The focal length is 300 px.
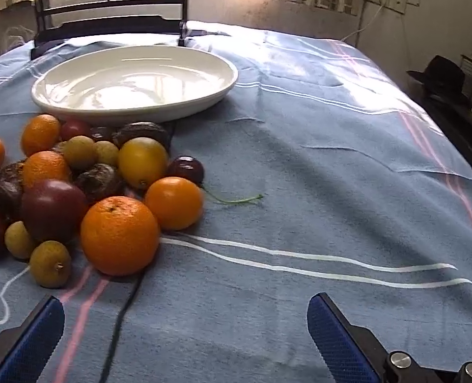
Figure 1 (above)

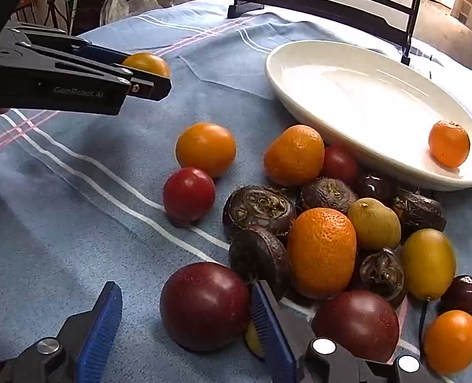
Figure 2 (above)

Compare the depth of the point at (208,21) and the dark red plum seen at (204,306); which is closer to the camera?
dark red plum seen at (204,306)
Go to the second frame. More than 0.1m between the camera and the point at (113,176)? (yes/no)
yes
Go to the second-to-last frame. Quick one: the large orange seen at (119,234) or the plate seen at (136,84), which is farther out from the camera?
plate
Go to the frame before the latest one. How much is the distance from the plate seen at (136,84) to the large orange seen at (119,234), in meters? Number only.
0.292
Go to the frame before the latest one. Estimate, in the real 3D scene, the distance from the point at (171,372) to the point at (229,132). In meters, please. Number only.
0.231
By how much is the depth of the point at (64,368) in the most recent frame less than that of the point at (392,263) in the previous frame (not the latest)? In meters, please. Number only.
0.131
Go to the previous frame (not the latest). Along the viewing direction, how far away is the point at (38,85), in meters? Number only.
0.305
